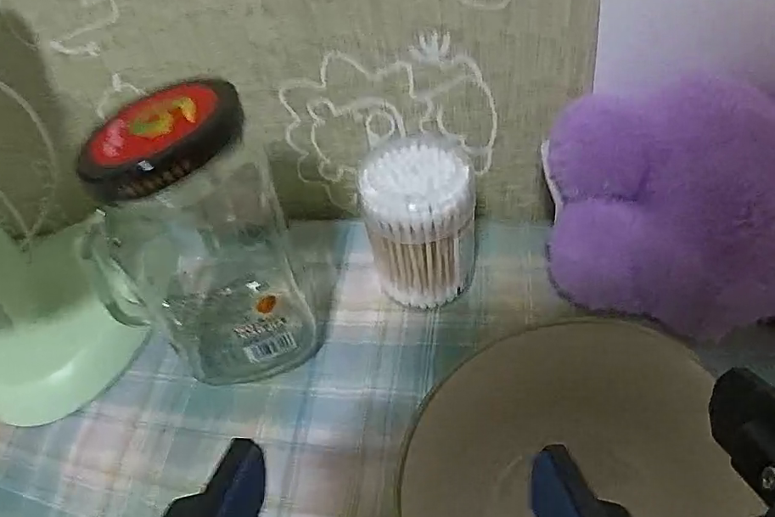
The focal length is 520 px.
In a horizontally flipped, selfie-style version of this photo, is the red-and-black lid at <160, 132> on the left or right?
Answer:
right
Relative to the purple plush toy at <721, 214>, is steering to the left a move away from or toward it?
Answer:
away from
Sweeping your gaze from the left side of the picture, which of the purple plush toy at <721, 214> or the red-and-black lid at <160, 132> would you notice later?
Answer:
the purple plush toy
